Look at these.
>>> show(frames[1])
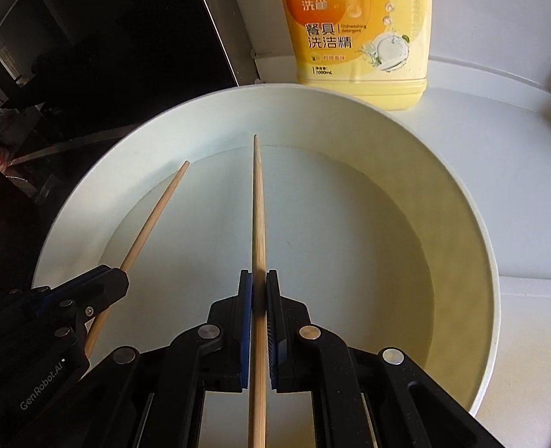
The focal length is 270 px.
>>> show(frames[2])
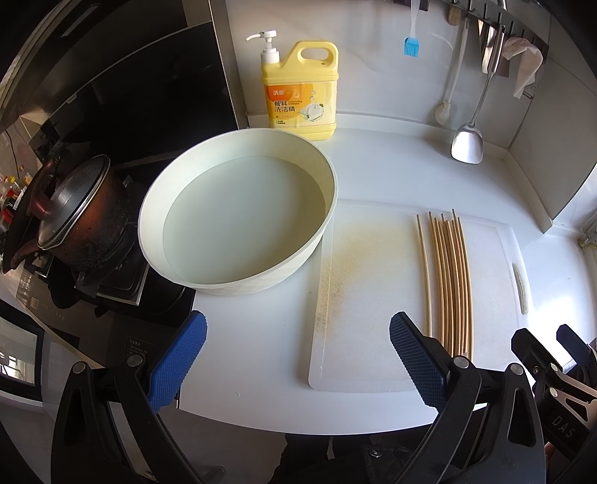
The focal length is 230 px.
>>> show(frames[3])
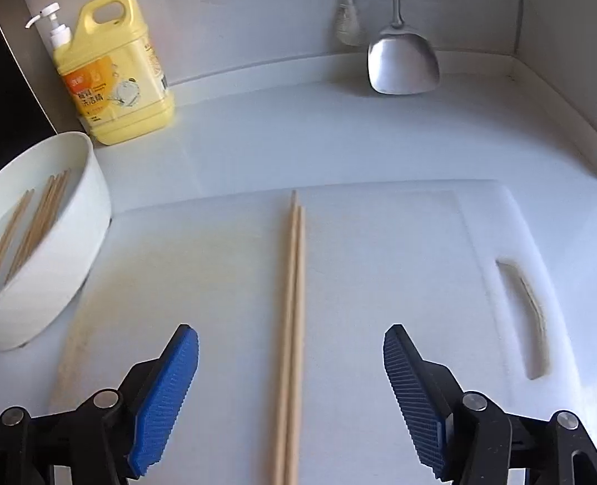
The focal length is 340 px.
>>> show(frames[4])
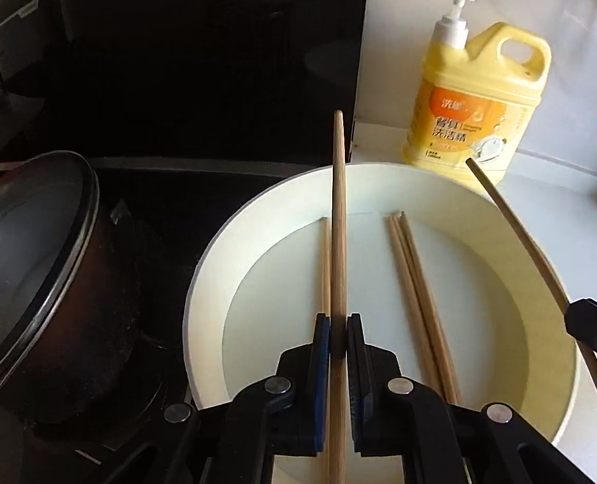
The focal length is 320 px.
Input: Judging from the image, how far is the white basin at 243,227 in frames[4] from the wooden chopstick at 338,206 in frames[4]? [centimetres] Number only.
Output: 10.4
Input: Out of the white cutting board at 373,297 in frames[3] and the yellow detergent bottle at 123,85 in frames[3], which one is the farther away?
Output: yellow detergent bottle
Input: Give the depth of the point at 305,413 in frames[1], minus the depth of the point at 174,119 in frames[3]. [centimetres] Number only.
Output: -33.9
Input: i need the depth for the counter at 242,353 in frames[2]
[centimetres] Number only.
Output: 25.2
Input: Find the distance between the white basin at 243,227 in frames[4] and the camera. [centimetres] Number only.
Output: 25.0
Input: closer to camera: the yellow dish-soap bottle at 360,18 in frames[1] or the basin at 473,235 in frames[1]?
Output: basin
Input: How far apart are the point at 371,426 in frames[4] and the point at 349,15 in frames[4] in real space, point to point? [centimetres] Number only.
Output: 30.1
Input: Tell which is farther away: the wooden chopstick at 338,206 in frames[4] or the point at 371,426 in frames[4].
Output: wooden chopstick at 338,206 in frames[4]
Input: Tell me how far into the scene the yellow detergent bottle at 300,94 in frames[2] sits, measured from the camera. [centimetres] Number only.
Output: 34.3
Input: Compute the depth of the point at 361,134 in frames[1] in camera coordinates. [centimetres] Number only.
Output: 16.4
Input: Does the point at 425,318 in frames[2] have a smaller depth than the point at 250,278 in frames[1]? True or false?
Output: false
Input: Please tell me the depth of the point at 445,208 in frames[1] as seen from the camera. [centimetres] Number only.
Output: 12.2
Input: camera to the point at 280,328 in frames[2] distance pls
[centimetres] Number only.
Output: 26.6
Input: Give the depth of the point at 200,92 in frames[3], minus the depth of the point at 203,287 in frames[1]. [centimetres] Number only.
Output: 30.0
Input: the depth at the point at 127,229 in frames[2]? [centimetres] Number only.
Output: 28.9
